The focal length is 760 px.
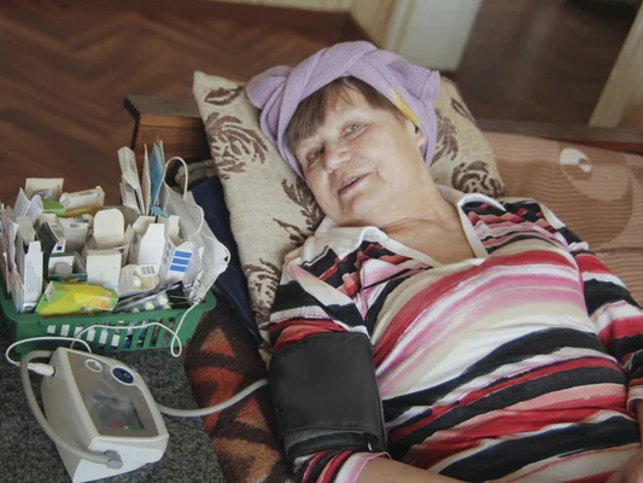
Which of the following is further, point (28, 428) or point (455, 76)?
point (455, 76)

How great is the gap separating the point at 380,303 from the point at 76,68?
85.3 inches

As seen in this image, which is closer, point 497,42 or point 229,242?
point 229,242

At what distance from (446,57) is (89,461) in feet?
10.9

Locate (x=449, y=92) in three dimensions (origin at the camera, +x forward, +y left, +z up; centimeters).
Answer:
(188, -31, 37)

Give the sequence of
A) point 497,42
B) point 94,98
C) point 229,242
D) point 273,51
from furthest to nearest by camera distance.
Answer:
1. point 497,42
2. point 273,51
3. point 94,98
4. point 229,242

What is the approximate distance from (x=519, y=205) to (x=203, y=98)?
2.24ft

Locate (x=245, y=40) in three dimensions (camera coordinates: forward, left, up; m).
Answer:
(3.74, 0.37, 0.99)

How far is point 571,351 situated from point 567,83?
3.28 metres

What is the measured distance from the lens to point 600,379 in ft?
4.06

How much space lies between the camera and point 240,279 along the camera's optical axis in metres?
1.40

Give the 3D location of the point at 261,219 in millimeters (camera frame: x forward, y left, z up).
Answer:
(1448, 115, 42)

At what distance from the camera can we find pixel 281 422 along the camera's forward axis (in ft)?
3.69

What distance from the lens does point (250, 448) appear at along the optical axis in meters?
1.14

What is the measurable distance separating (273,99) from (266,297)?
395 mm

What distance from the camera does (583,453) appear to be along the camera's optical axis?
113 cm

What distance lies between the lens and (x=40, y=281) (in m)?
1.04

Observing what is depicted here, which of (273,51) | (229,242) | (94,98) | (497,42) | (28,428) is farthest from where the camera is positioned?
(497,42)

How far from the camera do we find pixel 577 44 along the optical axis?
490 cm

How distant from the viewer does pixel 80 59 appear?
10.1ft

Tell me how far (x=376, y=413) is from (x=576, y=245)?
619 millimetres

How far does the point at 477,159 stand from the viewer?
1.78 meters

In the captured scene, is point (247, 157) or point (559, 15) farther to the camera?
point (559, 15)
